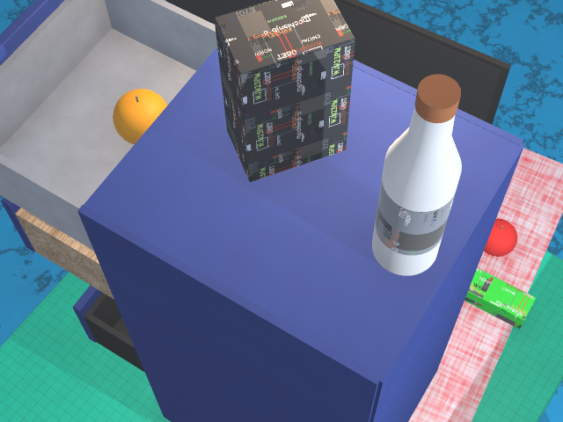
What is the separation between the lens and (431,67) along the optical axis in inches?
48.75

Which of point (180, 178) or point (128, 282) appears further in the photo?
point (128, 282)

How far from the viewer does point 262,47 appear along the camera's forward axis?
739 millimetres

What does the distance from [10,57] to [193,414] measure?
1.831 feet

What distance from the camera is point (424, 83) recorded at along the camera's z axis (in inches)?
25.00

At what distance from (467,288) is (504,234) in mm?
376

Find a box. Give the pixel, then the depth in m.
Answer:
[285, 83], 0.757 m

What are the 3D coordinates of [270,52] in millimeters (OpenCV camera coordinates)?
(-9, -128, 737)

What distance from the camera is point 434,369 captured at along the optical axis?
4.421ft

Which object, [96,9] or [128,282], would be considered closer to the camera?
[128,282]

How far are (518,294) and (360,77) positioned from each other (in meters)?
0.670

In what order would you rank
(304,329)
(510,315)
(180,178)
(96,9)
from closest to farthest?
1. (304,329)
2. (180,178)
3. (96,9)
4. (510,315)

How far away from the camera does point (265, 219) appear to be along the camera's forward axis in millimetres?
848

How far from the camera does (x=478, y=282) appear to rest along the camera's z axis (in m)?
1.475

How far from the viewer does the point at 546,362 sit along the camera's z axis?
56.96 inches

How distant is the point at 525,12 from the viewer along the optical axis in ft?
9.488

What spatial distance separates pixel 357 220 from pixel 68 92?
0.424 meters

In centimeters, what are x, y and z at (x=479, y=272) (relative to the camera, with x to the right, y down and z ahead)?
(32.2, 10.1, 148.3)
